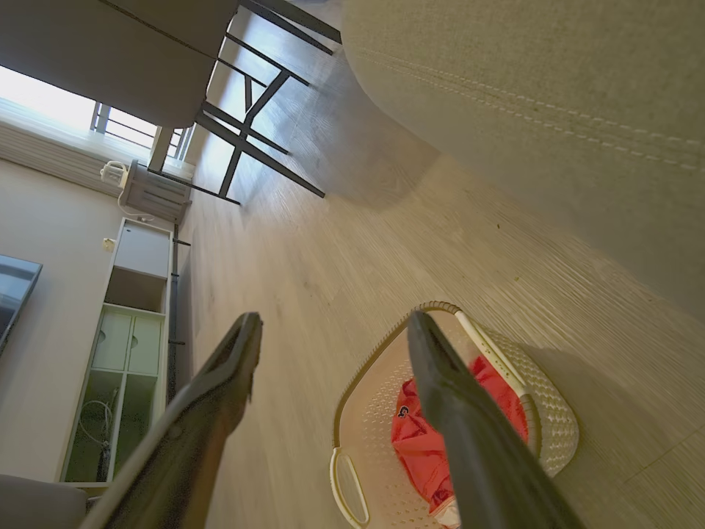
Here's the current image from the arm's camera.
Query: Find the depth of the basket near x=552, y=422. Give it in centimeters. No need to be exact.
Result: 38 cm
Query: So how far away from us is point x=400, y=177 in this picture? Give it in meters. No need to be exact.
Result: 0.82 m
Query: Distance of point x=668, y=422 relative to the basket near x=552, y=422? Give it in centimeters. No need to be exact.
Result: 11 cm
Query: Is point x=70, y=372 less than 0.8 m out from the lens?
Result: nope
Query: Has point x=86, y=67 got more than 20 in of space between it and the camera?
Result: yep
